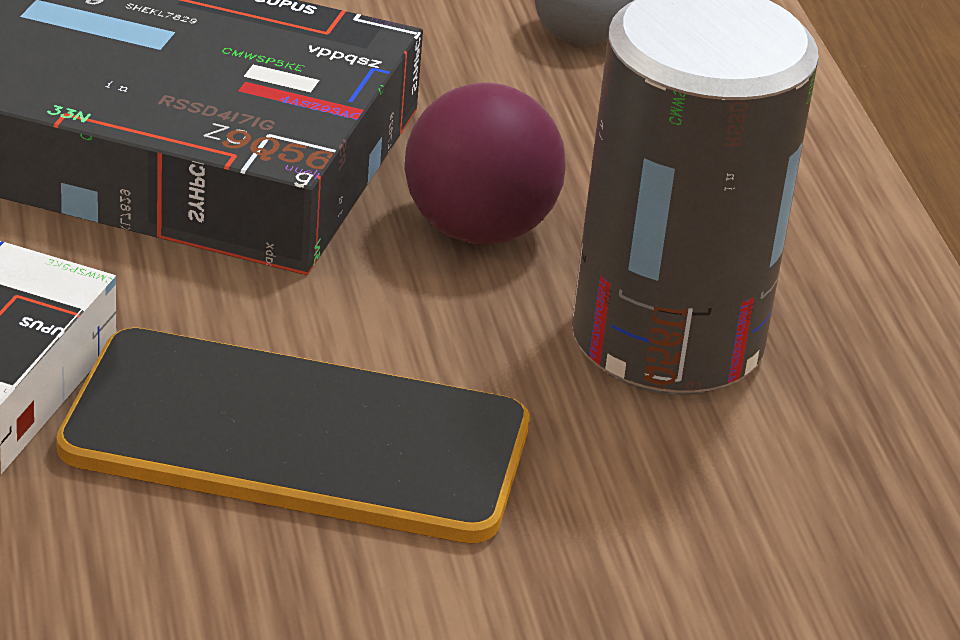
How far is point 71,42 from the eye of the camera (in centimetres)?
93.0

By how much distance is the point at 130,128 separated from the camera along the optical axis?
88.7 cm

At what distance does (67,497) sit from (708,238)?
21.5cm

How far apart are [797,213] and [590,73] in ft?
0.381

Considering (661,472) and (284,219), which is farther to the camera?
(284,219)

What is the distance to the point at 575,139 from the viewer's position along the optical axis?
3.196 feet

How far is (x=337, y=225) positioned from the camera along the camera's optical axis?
2.985 feet

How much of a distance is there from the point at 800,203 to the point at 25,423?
311 millimetres

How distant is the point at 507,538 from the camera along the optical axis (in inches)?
30.97

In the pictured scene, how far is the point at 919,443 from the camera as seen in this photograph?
84.1 cm

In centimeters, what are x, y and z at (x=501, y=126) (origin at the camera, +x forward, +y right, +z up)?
(87.7, 0.7, 6.6)

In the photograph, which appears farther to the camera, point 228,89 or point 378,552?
point 228,89

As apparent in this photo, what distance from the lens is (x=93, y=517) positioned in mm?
779

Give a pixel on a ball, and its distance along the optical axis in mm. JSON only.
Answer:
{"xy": [485, 163], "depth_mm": 875}

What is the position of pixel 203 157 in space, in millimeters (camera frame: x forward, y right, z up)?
(876, -94, 55)

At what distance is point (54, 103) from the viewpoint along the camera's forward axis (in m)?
0.896

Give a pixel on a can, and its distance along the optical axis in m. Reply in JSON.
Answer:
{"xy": [691, 190], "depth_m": 0.799}

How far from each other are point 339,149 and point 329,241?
0.117 ft

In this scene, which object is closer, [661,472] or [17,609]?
[17,609]
